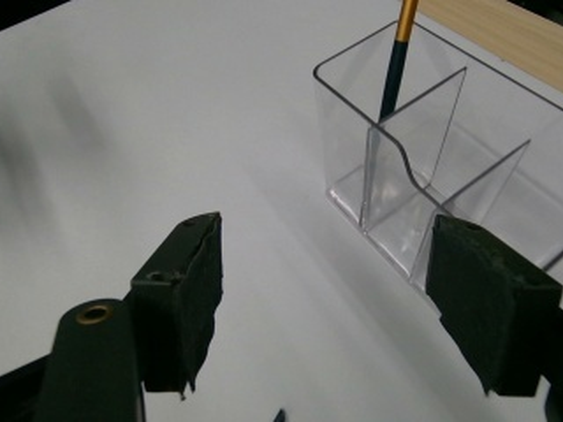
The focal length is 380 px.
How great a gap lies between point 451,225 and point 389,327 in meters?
0.140

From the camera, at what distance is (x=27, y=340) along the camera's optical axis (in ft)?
0.812

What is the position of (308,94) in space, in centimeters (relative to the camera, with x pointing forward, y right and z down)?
(32.1, 2.3, -9.8)

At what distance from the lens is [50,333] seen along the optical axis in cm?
24.7

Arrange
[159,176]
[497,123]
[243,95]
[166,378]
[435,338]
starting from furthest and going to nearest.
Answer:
[243,95], [159,176], [435,338], [497,123], [166,378]

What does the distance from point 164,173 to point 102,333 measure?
25.3 cm

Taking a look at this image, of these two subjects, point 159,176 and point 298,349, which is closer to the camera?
point 298,349

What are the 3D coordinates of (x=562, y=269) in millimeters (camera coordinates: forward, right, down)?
(215, 161, 34)

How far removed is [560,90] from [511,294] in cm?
33.4

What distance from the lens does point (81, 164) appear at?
32.4 centimetres

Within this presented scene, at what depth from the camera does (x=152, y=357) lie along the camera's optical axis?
0.072 m

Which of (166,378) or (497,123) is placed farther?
(497,123)

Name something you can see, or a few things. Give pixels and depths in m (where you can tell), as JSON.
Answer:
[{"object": "brush", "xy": [398, 53], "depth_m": 0.192}, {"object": "clear holder", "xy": [481, 176]}]

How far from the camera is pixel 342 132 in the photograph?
18.9 centimetres

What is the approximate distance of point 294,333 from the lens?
8.65 inches

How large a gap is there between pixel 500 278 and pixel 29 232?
32.4 centimetres

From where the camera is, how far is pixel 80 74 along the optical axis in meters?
0.390

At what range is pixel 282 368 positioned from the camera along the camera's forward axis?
211mm
